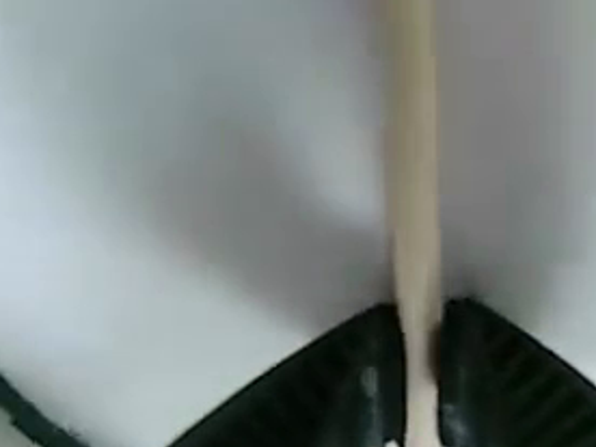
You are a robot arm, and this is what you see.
From the lens, point (402, 165) is about one hundred twenty-two millimetres away.
The image puts point (20, 122) at a depth of one hundred thirty-two millimetres.
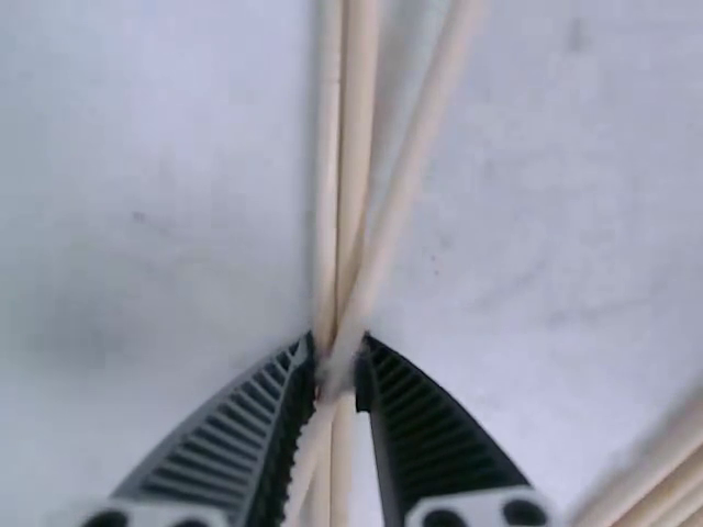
From the lens, point (570, 97) is about one hundred twelve millimetres away.
The image puts point (395, 186) at a depth of one hundred seventeen millimetres.
